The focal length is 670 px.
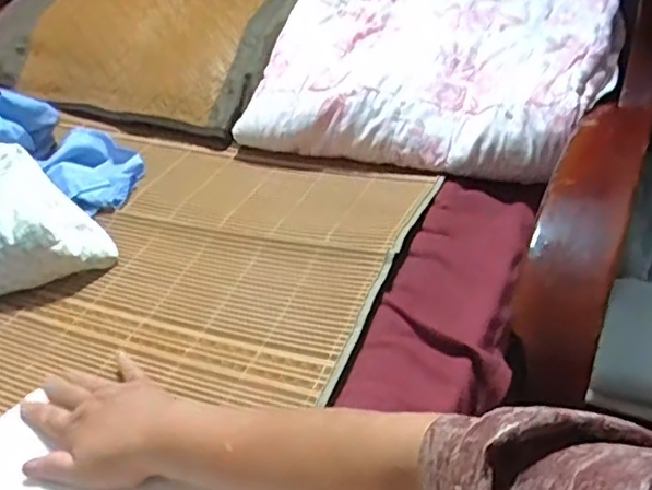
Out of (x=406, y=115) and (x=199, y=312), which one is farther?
(x=406, y=115)

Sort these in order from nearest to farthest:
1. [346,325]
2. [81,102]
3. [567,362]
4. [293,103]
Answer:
[567,362]
[346,325]
[293,103]
[81,102]

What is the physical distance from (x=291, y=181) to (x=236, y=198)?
7.2 cm

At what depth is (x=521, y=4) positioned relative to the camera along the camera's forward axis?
942 mm

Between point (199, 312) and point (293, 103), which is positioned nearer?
point (199, 312)

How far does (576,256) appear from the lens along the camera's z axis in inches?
20.66

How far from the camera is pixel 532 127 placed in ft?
2.431

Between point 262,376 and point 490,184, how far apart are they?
365 mm

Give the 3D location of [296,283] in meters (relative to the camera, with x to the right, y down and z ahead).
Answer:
(-0.030, 0.040, 0.675)

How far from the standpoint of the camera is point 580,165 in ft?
1.954

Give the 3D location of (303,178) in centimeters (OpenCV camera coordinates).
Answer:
(-2.8, -8.2, 84.2)

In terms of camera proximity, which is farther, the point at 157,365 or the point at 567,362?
the point at 157,365

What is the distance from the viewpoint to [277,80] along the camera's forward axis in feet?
2.910

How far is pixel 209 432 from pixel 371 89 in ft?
1.660

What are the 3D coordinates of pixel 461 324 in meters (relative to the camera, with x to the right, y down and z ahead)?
(0.128, 0.075, 0.624)

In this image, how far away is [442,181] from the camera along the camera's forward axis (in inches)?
30.79

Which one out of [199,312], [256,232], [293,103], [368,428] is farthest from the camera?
[293,103]

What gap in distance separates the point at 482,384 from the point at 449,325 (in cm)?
6.2

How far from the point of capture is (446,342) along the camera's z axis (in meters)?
0.606

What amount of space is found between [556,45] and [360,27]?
25.8cm

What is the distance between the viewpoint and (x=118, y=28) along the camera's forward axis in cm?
108.3

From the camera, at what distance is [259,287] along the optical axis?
68.8 centimetres

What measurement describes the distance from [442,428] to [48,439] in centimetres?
37.1
